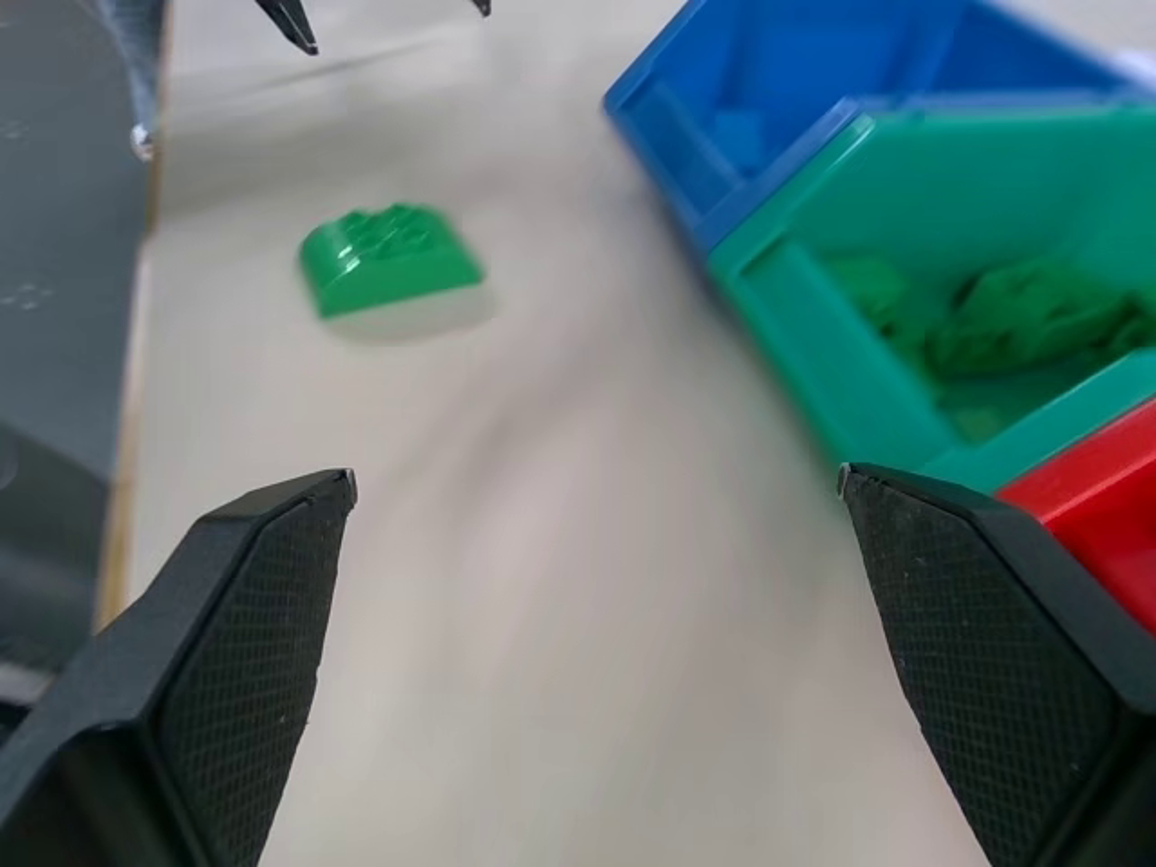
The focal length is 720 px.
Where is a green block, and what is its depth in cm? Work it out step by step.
Pixel: (394, 253)
Edges: (305, 272), (458, 237)
Apparent span = sqrt((458 - 305)^2 + (272 - 237)^2) = 157 px
True span ≈ 5.5 cm
Distance from the camera = focal length * true span / apparent span = 720 * 5.5 / 157 = 25.2 cm
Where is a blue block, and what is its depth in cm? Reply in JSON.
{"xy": [741, 91], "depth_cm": 31.2}
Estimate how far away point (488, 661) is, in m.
0.174
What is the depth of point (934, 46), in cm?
31.9
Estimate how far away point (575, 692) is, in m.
0.171
